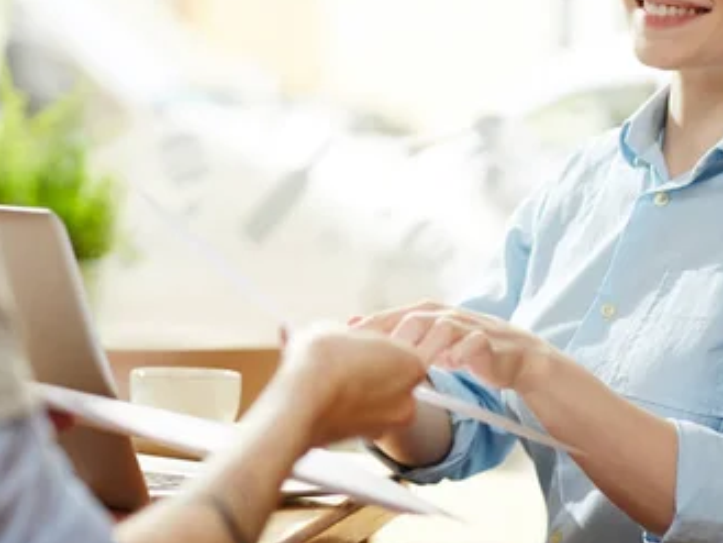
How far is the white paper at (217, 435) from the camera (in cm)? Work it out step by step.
Edge pixels: (30, 390), (439, 506)
True size ≈ 27.8 cm
Size in the image = √((439 − 30)² + (506 − 390)²) = 425 px
Focal length ≈ 3480 px
Depth = focal length × true size ÷ size in the image = 3480 × 27.8 ÷ 425 = 227.6 cm
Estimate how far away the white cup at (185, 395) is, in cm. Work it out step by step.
Edge pixels: (128, 388), (242, 397)
True size ≈ 8.9 cm
Size in the image = √((242 − 128)² + (397 − 388)²) = 114 px
Depth = focal length × true size ÷ size in the image = 3480 × 8.9 ÷ 114 = 271.7 cm
